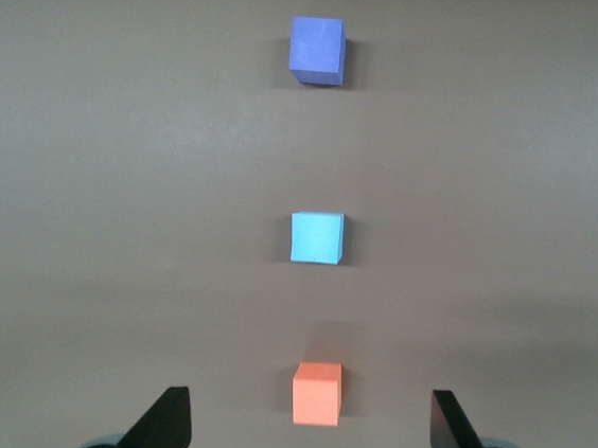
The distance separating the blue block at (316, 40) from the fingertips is forty-four centimetres.
